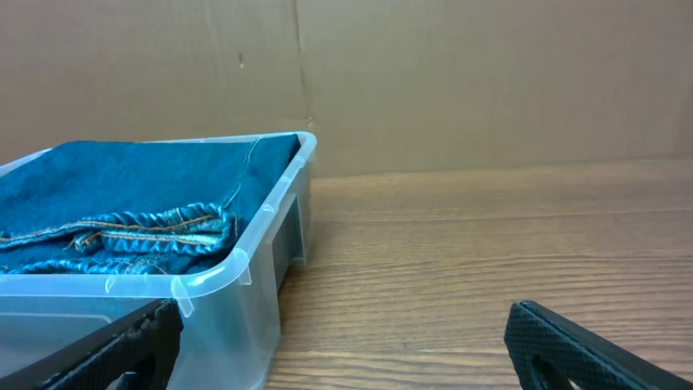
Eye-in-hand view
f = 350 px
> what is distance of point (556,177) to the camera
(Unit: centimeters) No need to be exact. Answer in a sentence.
The estimated depth of point (556,177) from the camera is 56 cm.
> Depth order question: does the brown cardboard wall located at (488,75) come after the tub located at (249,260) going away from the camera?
Yep.
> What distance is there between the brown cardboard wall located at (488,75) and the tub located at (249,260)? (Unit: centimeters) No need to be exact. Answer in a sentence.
Measured point to point, the brown cardboard wall located at (488,75) and the tub located at (249,260) are 51 cm apart.
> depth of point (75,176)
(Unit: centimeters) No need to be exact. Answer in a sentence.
The z-distance from the camera to point (75,176) is 38 cm.
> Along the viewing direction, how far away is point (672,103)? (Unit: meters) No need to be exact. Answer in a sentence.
From where the picture was taken, point (672,103) is about 0.57 m away.
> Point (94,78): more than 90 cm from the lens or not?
Nope.
